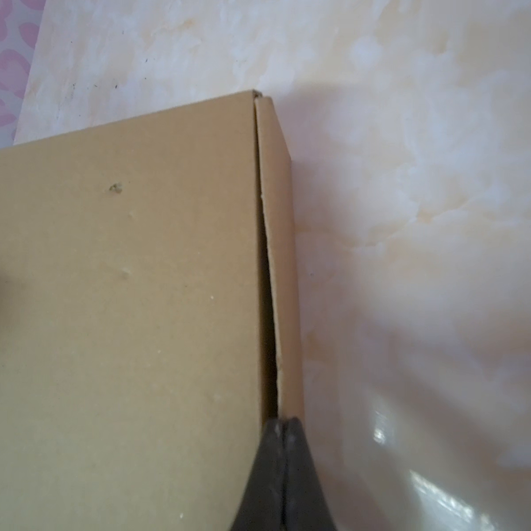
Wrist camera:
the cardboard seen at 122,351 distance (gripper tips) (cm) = 6.7
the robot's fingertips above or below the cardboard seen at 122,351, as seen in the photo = below
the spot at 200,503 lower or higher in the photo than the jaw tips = lower
